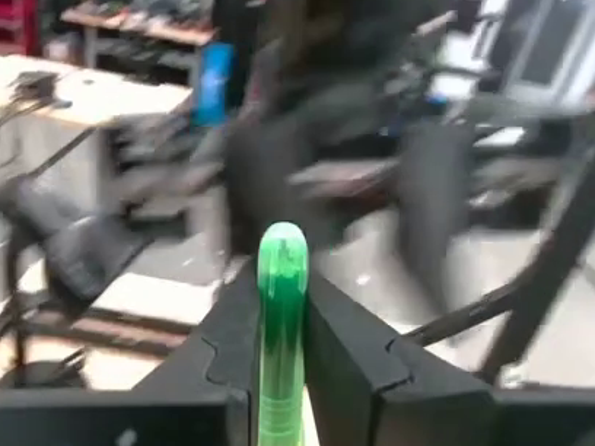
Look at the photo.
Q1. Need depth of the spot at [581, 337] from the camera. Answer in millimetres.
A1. 2693 mm

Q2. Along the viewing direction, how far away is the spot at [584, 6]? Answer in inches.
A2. 184.9 in

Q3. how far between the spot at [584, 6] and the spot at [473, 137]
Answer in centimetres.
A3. 557.8 cm

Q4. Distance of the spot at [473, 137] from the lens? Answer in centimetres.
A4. 17.6 cm

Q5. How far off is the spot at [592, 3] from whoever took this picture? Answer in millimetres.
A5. 4688 mm

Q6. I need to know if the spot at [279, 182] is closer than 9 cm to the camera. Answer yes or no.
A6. no

